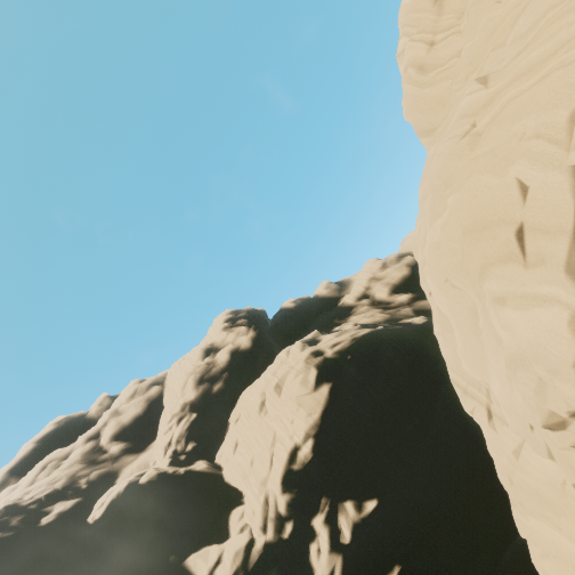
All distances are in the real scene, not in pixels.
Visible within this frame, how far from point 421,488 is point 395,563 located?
7.91 meters

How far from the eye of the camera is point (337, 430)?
47200 mm

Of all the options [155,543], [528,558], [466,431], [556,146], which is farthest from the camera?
[155,543]

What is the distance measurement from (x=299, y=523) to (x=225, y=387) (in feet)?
95.8

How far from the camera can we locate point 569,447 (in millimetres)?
12901

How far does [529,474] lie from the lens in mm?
18371

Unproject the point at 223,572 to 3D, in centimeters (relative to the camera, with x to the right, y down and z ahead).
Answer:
(-758, 3315, 4363)

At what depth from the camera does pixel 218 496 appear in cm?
5417

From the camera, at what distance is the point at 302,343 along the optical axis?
60.1 meters

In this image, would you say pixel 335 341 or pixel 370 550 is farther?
pixel 335 341

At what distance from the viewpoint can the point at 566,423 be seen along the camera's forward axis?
11.8 meters

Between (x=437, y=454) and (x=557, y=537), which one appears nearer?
(x=557, y=537)

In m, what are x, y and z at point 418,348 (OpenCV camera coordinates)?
(19.47, 9.06, 55.41)

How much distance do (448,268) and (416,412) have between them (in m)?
40.5

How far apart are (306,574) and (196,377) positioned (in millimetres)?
38799

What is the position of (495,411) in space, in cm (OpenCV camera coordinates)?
(1034, 614, 1864)

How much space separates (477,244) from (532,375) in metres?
4.31

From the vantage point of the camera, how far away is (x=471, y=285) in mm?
13056

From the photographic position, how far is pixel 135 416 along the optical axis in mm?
79552

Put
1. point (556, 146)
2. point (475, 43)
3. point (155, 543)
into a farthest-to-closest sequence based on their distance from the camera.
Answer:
point (155, 543) → point (475, 43) → point (556, 146)

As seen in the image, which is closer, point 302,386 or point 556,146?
point 556,146

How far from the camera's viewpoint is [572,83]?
30.1 ft

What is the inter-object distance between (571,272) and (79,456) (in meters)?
89.2
